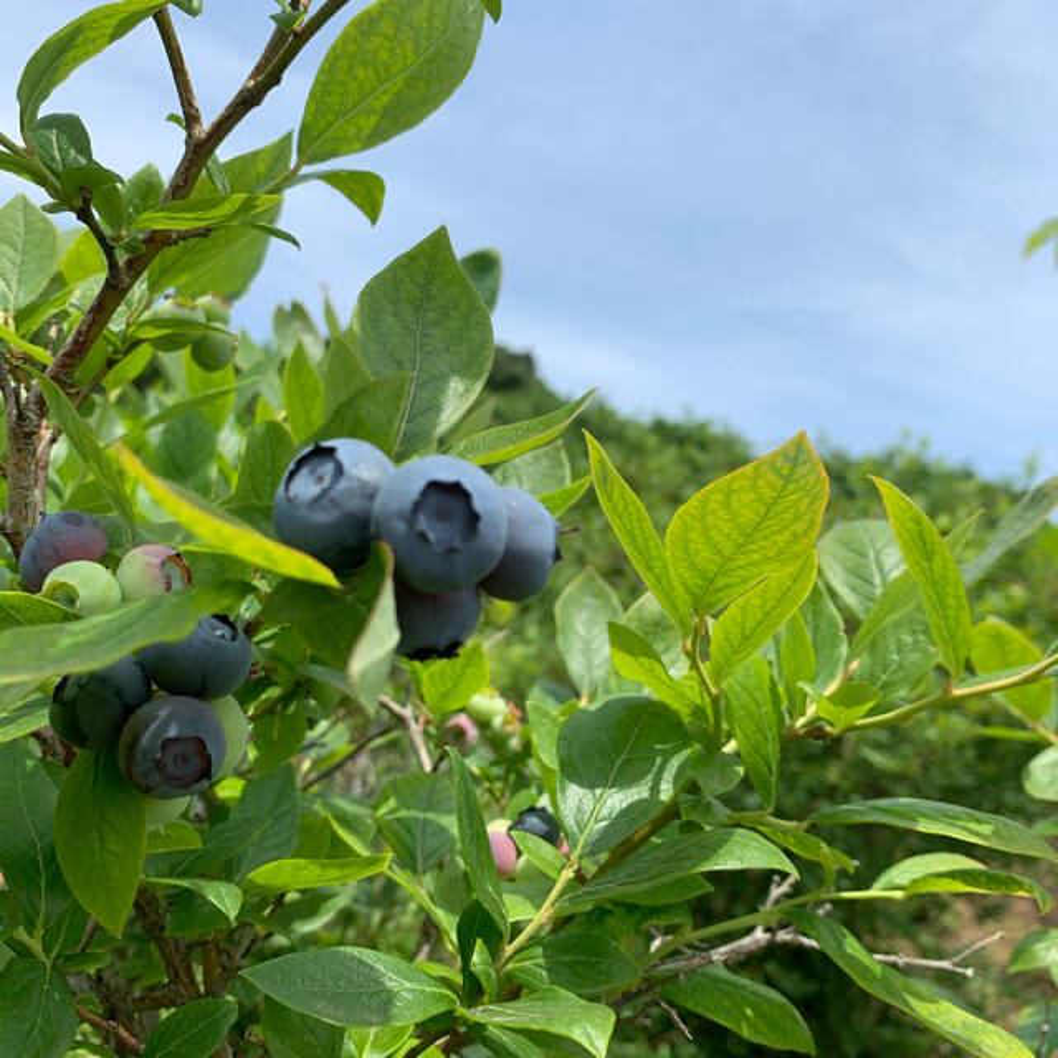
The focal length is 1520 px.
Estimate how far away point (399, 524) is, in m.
0.16
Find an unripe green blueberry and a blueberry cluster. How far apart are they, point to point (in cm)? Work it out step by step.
Unripe green blueberry: at (232, 731), depth ≈ 20.7 cm
Blueberry cluster: at (128, 683), depth ≈ 19.4 cm
Gap in the image plane ≈ 1.3 cm
Depth gap = 20.7 − 19.4 = 1.3 cm
Total distance = √(gap in the image plane² + depth gap²) = √(1.3² + 1.3²) = 1.8 cm
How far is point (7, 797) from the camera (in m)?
0.23
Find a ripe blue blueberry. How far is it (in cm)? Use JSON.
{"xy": [442, 523], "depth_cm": 16.5}
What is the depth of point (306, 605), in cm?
17.6
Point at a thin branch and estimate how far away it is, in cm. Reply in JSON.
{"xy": [181, 76], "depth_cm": 21.9}
